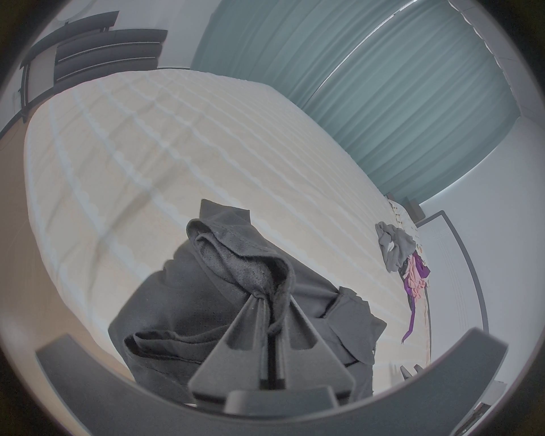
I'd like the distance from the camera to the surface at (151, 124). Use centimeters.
about 19.9 cm

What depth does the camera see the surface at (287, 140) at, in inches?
about 18.5 in

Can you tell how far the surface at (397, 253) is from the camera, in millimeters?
about 439 mm

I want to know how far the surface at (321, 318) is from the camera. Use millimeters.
about 195 mm

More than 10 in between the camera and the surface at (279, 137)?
yep

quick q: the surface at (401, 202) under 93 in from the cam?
yep

